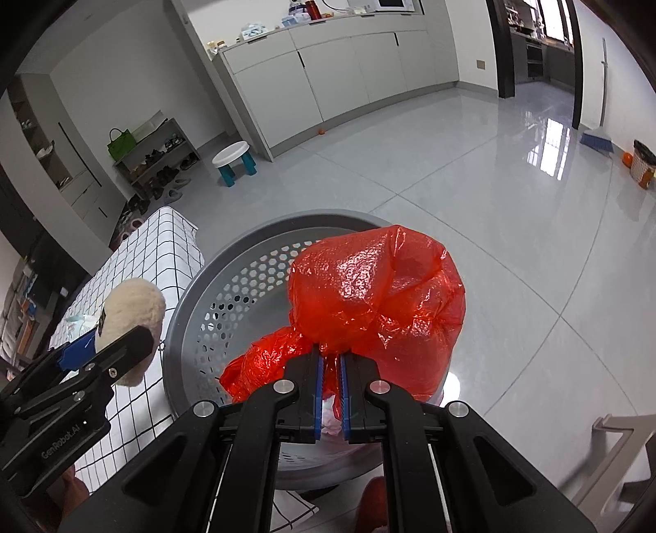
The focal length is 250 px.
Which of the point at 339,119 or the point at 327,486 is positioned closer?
the point at 327,486

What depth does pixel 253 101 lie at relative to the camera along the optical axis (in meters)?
1.141

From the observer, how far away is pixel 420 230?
80.6cm

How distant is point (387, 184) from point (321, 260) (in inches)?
39.71

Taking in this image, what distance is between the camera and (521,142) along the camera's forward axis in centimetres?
97.8

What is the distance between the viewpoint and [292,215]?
271mm

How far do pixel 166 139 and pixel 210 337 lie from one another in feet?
9.228

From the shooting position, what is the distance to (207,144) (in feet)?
7.643

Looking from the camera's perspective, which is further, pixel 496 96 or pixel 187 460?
pixel 496 96

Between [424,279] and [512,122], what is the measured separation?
192.3cm

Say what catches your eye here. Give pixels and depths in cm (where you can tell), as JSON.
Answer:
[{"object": "red plastic bag", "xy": [377, 299], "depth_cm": 9.2}, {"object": "pale chair", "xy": [615, 447]}]

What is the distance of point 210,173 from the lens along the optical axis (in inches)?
69.80

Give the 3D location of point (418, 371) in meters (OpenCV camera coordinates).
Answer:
(0.038, 0.039, 0.097)

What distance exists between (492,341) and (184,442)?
673mm

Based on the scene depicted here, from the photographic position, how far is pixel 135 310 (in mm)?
115

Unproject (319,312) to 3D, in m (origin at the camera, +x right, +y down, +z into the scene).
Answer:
(-0.004, 0.012, 0.095)

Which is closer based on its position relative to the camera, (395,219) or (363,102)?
(395,219)

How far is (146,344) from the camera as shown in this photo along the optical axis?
11.4 cm
